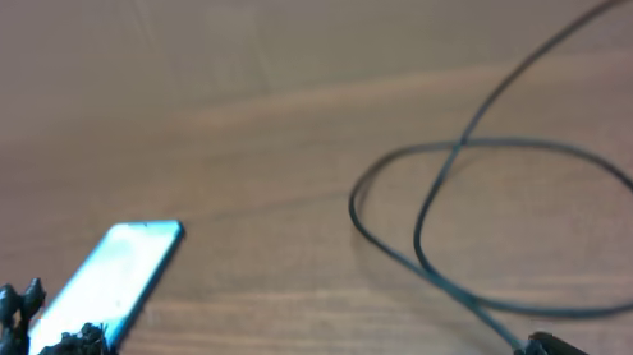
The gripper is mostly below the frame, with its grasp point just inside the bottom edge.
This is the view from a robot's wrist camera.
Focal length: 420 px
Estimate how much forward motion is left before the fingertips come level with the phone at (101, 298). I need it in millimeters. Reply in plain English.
Looking down the gripper's axis, the fingertips are behind the phone at (101, 298) by 180 millimeters.
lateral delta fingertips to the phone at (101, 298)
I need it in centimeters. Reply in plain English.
Centering the tool tip on the phone at (101, 298) calls for a sideways translation of 17.0 centimeters left.
